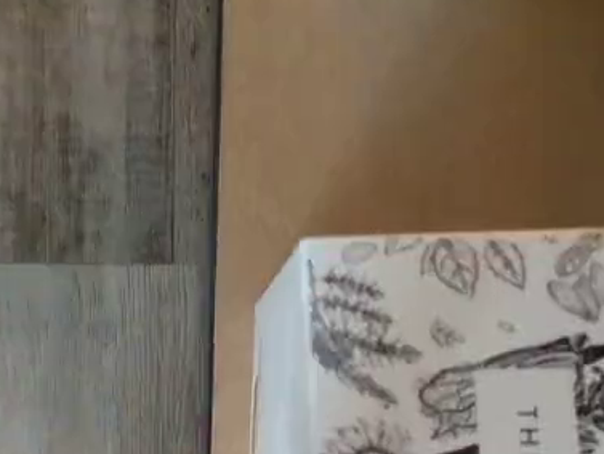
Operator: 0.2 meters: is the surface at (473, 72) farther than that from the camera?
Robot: Yes
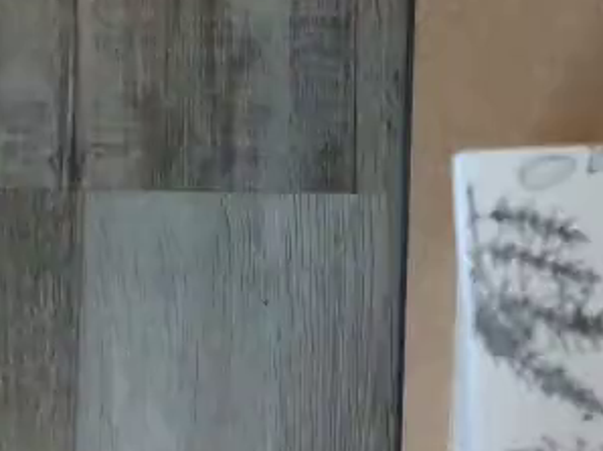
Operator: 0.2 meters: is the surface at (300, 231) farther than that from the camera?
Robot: Yes
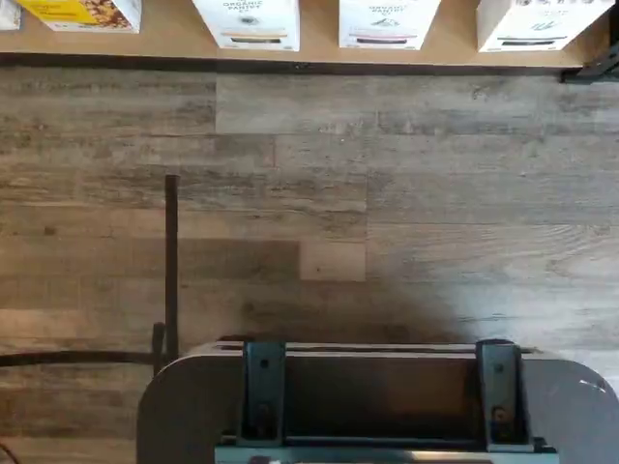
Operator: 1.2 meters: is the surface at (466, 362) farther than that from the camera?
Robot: No
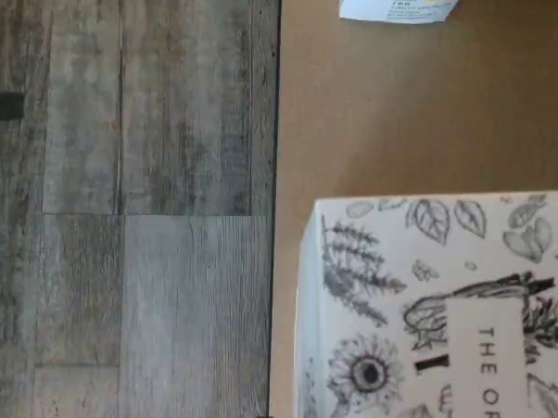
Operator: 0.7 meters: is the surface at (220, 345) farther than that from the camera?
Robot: No
